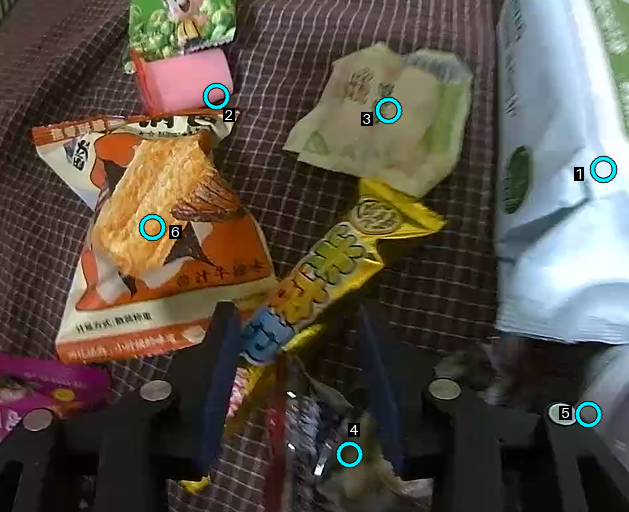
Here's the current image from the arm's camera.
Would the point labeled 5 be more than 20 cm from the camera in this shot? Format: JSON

{"estimate": false}

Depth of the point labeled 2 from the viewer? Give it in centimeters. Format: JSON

{"estimate_cm": 16.7}

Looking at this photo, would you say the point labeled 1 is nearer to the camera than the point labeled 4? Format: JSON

{"estimate": true}

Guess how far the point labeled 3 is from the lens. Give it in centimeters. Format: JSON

{"estimate_cm": 14.7}

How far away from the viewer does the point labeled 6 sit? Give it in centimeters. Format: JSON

{"estimate_cm": 12.4}

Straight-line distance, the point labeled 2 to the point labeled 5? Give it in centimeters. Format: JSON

{"estimate_cm": 18.2}

